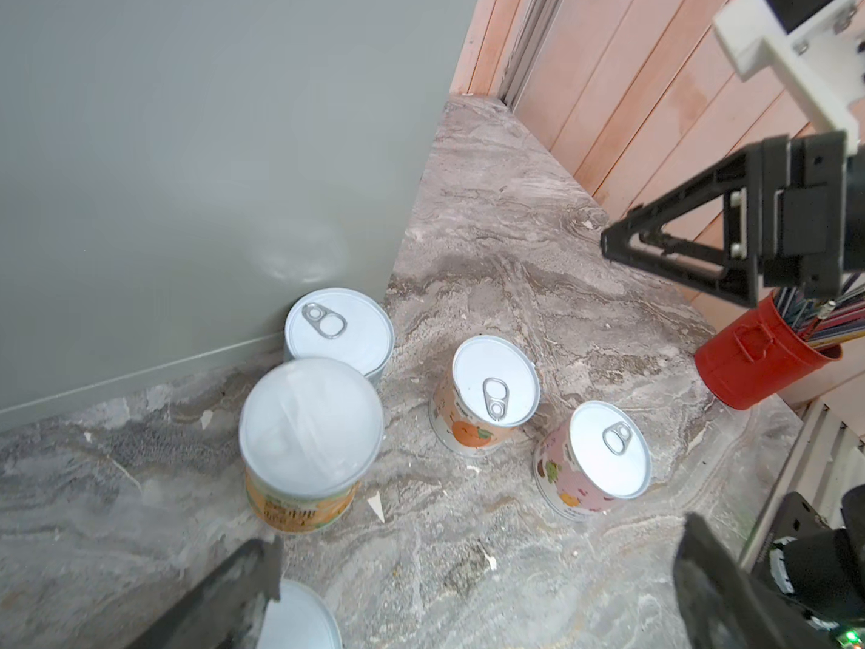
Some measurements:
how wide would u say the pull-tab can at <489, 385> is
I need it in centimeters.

6.9 cm

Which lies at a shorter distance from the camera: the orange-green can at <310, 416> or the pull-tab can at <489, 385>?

the orange-green can

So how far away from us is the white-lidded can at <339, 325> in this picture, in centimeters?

29.7 cm

